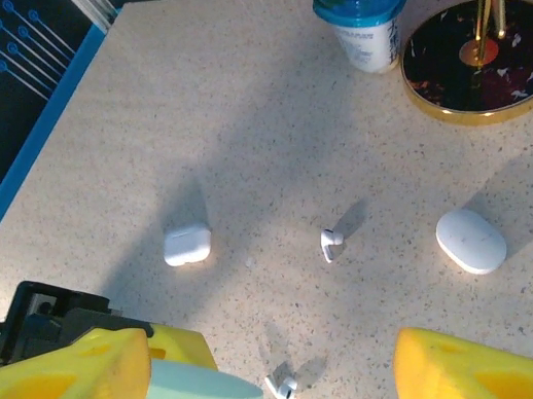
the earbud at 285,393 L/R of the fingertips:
right
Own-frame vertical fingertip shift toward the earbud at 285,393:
down
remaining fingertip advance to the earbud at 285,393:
0.174 m
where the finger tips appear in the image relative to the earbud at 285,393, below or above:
above
